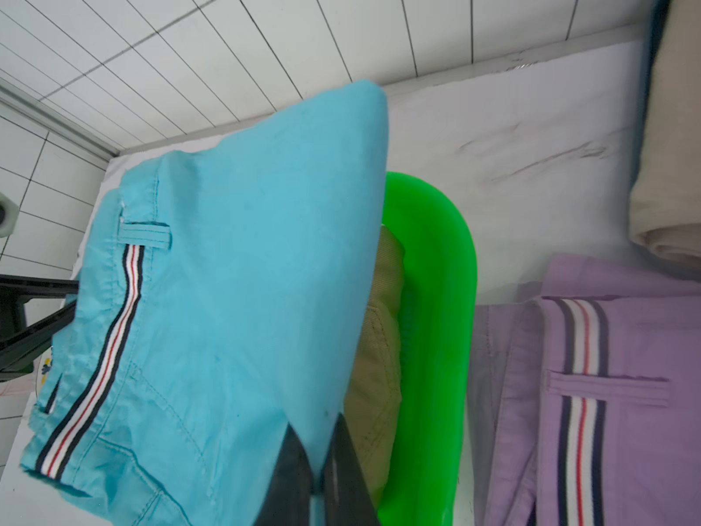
(1) Out of the spot at pixel 79,111 and the spot at pixel 448,28, which one is the farther away?
Solution: spot at pixel 79,111
(2) Distance of the spot at pixel 47,205 from the lens, in inches?
Solution: 21.2
(3) What depth would a depth sensor at the camera report for the spot at pixel 442,45, in inches?
Solution: 12.3
(4) Find the real distance, not the image one, between the spot at pixel 79,111 and the spot at pixel 442,45. [inches]
Solution: 24.7
(5) Depth reading at the spot at pixel 527,42, in inches?
Solution: 11.8
(6) Depth check: which is nearer the camera, the spot at pixel 576,382 or the spot at pixel 566,255?
Solution: spot at pixel 576,382
(7) how far between the spot at pixel 448,28 and the spot at pixel 527,42
[inches]
Solution: 3.0
(8) Report the point-to-point distance between the spot at pixel 566,255 and the spot at pixel 47,205. [inches]
Solution: 33.1
